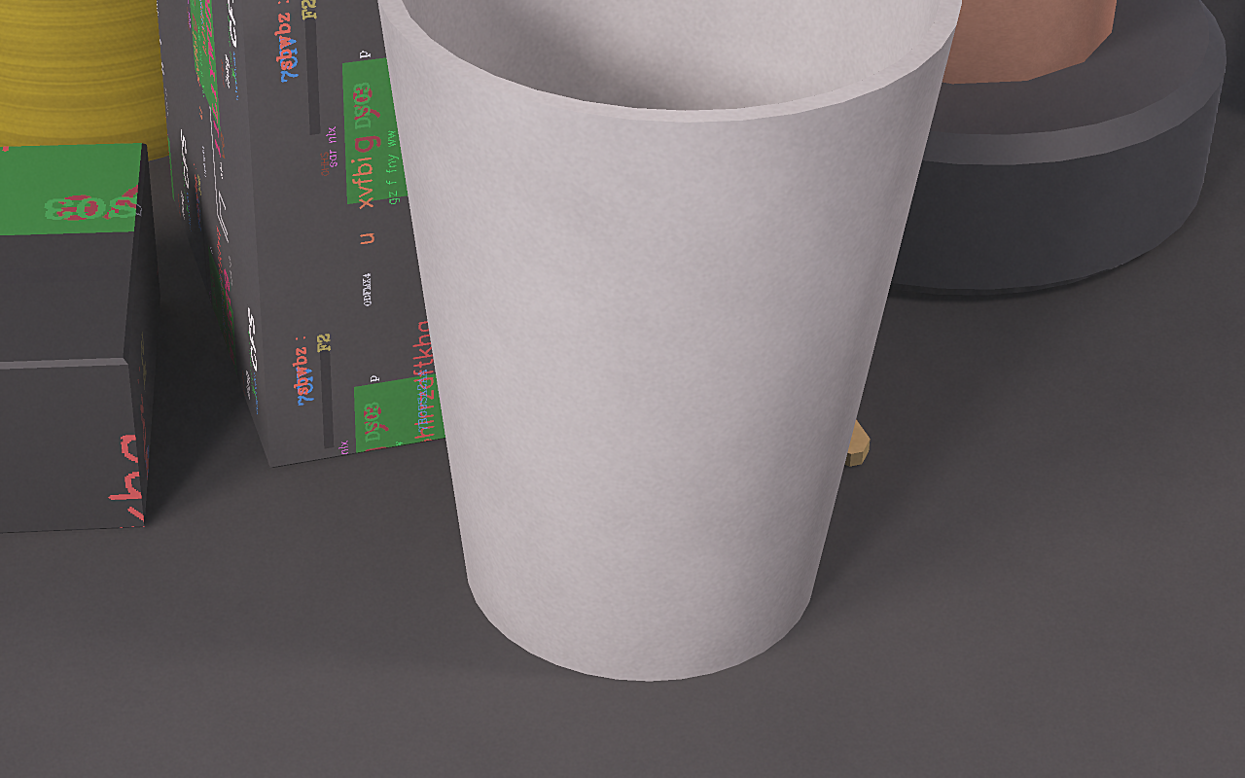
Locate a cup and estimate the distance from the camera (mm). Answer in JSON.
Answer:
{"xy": [656, 297], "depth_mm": 337}

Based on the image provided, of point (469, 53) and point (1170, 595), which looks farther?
point (1170, 595)

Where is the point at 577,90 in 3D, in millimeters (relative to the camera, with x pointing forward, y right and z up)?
(396, -7, 47)

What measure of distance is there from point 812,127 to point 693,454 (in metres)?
0.056

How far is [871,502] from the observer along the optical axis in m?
0.427

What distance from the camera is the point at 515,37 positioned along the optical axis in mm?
386

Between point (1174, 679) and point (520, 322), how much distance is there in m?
0.123

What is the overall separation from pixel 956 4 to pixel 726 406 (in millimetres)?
64

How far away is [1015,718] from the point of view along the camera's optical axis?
0.385 meters

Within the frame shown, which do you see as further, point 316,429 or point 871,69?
point 316,429

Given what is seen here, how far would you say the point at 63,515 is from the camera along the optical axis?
41.2cm

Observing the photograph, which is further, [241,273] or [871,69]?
[241,273]

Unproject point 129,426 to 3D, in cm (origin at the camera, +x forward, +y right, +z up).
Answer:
(40.3, -7.8, -0.6)

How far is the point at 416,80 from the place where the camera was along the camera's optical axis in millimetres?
336

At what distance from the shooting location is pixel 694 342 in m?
0.343

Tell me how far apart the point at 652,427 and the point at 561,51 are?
0.232 ft

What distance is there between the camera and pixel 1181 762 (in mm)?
379

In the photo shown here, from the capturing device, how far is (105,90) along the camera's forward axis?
49.7 cm
